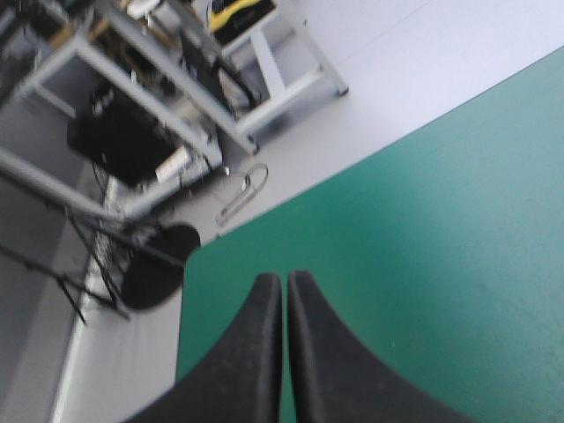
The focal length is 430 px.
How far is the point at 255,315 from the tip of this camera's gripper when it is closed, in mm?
30

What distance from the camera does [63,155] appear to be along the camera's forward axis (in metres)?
2.407

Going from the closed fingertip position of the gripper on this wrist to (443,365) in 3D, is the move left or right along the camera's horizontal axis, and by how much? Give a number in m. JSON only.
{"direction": "right", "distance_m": 0.153}

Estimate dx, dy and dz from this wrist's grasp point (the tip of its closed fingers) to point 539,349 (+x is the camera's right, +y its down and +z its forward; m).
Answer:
(0.223, 0.106, 0.258)

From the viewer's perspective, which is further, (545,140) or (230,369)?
(545,140)

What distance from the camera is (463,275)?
0.452 m

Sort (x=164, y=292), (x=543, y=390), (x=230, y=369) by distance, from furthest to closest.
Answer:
(x=164, y=292), (x=543, y=390), (x=230, y=369)

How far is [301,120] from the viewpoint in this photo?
195.8cm

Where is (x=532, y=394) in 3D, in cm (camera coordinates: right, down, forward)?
(20.9, 16.9, 36.3)

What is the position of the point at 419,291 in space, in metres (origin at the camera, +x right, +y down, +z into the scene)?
(0.150, 0.109, 0.468)

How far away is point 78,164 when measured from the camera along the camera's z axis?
247.8cm

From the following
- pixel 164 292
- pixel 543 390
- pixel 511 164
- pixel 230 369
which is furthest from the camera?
pixel 164 292

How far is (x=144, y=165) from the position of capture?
7.602 feet

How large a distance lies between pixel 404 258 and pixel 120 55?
2257 millimetres

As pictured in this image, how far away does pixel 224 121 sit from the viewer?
6.738 ft

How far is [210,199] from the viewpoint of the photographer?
206.9 cm

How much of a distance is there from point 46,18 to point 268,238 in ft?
5.778

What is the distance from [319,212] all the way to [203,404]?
561 mm

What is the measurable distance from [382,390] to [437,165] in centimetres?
52.3

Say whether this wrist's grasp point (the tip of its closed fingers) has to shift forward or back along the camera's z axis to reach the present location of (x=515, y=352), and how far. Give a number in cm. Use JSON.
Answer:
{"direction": "forward", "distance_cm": 26.7}

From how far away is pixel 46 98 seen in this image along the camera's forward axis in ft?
8.065

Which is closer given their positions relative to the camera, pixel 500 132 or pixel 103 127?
pixel 500 132

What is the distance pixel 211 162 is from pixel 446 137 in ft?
5.490

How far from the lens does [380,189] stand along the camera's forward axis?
0.581 metres

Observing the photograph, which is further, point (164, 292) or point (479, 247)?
point (164, 292)

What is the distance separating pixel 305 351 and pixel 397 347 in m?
0.405

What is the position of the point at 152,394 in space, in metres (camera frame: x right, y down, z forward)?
(-0.479, 0.776, 1.667)
